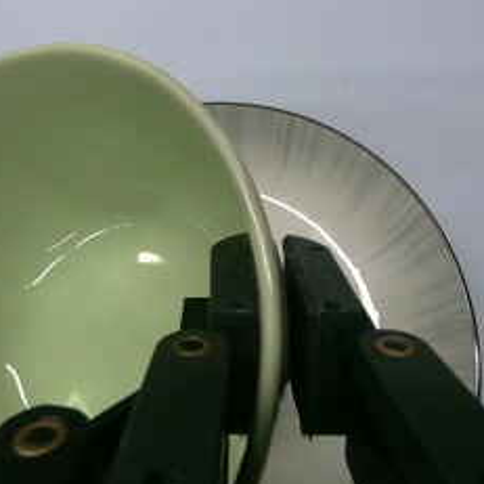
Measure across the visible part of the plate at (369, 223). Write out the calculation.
Real size: about 11.6 cm
Opposite edges: (210, 102), (472, 319)
Apparent size = sqrt((472 - 210)^2 + (319 - 102)^2) = 340 px
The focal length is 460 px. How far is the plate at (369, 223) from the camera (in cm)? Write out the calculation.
Depth = focal length * real size / apparent size = 460 * 11.6 / 340 = 15.7 cm
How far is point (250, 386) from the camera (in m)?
0.077
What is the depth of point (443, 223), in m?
0.170
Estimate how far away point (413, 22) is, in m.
0.206
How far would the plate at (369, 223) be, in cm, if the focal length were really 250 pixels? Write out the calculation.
Depth = focal length * real size / apparent size = 250 * 11.6 / 340 = 8.5 cm
